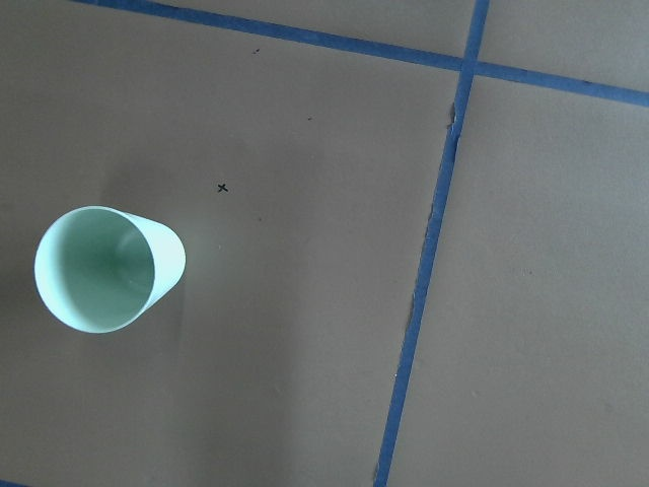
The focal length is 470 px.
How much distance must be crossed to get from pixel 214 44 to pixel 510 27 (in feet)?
0.728

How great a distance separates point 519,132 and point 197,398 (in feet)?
1.057

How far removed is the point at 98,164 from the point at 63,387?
0.179 meters

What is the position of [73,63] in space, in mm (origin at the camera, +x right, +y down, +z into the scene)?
(-194, -137, 359)

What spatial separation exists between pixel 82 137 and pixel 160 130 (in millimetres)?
61

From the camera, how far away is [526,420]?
364 millimetres

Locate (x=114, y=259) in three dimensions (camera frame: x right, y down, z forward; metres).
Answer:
(-0.162, 0.013, 0.359)

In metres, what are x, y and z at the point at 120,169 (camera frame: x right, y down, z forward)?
(-0.159, -0.056, 0.363)

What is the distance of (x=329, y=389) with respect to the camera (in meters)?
0.367

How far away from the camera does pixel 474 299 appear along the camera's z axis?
36.0 cm

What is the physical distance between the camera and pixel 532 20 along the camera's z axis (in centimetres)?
34.7

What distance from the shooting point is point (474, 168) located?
35.5 cm

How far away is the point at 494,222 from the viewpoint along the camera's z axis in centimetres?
35.6

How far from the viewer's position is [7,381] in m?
0.375

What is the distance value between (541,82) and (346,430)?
30.4 cm

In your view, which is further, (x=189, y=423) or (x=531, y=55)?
(x=189, y=423)

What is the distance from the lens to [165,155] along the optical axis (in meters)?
0.361

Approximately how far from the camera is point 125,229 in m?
0.353

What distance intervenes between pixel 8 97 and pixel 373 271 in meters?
0.313
